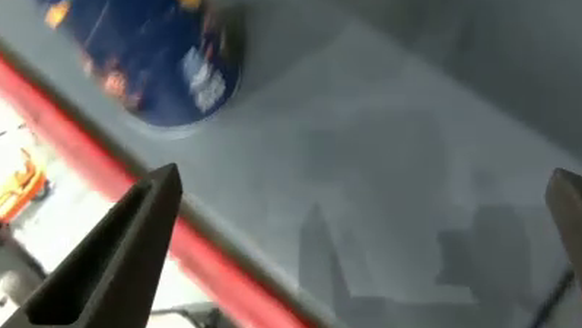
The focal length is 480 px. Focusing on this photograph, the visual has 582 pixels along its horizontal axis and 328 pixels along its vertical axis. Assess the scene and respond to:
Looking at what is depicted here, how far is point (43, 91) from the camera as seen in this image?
0.29 m

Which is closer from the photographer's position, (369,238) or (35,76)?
(369,238)

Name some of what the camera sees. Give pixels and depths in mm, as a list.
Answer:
- chip can [146,35]: 192 mm

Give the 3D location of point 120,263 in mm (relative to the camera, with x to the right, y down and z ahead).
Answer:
(-31, 18, 88)

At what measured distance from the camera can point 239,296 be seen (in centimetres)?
23.2

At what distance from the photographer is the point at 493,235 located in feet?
0.75

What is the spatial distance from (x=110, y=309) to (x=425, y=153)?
0.20 metres

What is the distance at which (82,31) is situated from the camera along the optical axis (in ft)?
0.59

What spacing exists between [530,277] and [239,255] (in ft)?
0.47

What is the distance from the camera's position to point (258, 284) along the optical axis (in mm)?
234

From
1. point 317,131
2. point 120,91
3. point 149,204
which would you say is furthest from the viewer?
point 317,131

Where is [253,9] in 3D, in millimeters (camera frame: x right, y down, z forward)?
(-22, -93, 298)

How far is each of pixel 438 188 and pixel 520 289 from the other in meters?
0.06

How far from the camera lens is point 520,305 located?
0.699 ft

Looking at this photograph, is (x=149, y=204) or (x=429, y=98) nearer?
(x=149, y=204)

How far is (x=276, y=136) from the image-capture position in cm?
26.1

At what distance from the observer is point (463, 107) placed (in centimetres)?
25.9

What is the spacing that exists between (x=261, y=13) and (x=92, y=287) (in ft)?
0.78
